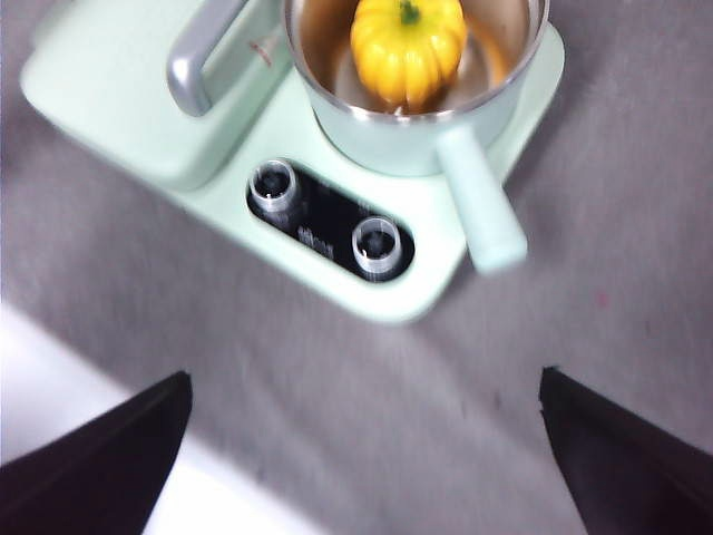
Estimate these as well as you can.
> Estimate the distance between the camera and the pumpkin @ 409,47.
Around 32.9 centimeters.
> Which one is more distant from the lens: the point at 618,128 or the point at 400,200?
The farther one is the point at 618,128.
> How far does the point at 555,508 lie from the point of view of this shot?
Roughly 35.6 centimeters.
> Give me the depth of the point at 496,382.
Estimated at 38.0 centimeters.
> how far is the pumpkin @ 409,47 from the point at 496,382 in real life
24.7 centimeters or so.
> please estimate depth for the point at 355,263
I'd estimate 35.2 centimeters.
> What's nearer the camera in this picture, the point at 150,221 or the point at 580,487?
Should be the point at 580,487.
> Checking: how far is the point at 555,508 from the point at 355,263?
I get 22.3 centimeters.
